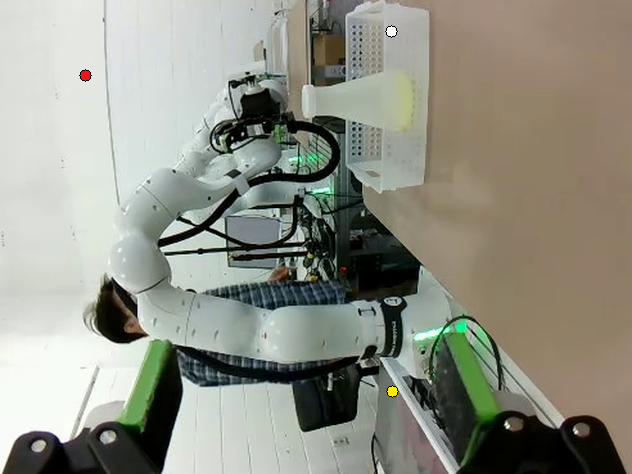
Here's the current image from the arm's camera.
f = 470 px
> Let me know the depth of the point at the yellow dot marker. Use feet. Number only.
3.7
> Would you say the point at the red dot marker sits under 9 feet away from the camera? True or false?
false
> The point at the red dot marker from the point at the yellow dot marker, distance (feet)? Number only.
14.3
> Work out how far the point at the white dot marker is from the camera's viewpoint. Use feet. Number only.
2.0
